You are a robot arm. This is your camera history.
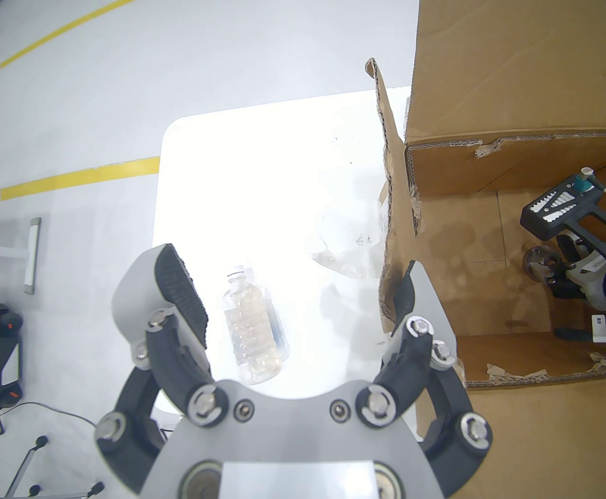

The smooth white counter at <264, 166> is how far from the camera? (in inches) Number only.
16.8
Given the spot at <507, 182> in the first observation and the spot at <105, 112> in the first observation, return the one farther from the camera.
spot at <105, 112> in the first observation
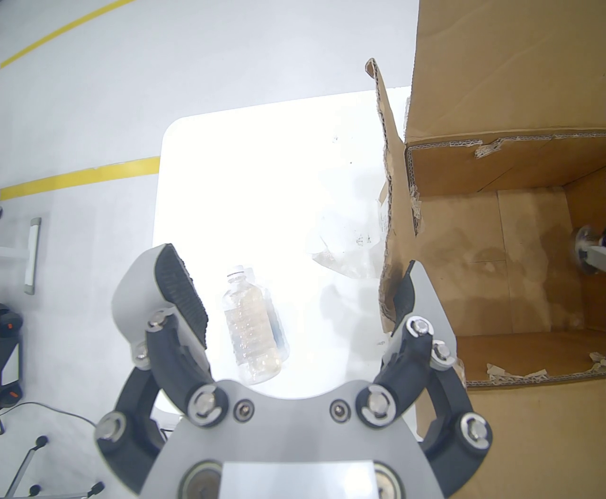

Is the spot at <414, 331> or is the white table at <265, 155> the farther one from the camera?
white table at <265, 155>
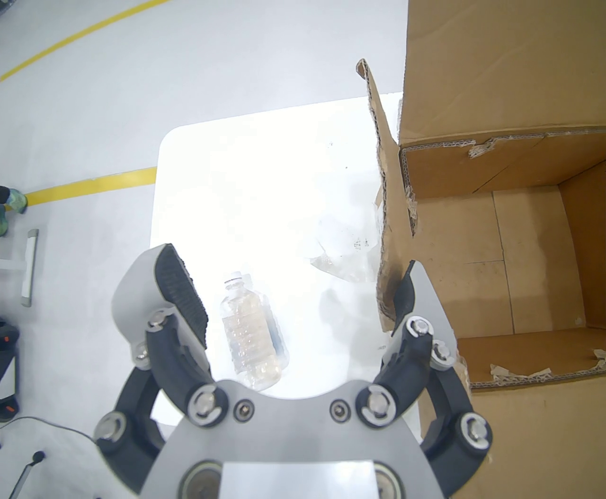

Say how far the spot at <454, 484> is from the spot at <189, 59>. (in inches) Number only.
73.9
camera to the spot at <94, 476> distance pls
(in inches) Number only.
40.0
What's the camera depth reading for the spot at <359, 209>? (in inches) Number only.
15.2
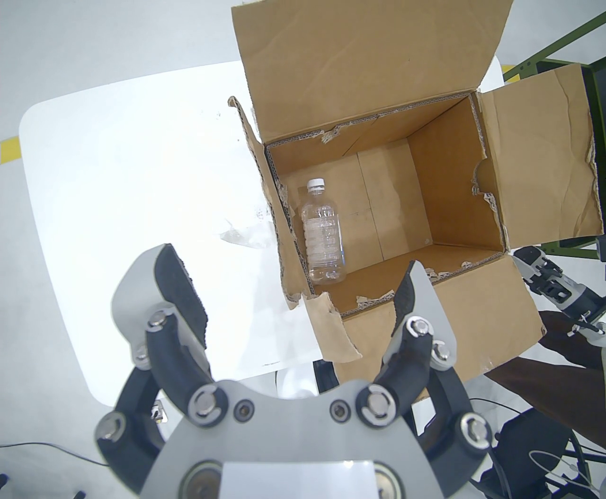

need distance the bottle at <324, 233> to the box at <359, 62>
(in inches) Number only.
9.2
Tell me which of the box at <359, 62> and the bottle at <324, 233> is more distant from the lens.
bottle
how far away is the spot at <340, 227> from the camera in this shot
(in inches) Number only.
17.4
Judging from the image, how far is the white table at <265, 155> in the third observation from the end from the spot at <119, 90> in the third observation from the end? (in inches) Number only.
63.7
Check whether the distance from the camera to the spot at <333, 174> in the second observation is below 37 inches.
Yes
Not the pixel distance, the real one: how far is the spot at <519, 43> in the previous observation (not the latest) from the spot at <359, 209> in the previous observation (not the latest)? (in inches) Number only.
10.3
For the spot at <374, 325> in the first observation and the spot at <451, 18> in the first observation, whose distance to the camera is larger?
spot at <374, 325> in the first observation
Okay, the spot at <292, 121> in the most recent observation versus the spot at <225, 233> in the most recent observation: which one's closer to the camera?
spot at <292, 121> in the most recent observation
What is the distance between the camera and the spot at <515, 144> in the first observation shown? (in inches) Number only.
8.6
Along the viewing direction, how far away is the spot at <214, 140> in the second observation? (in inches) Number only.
17.9
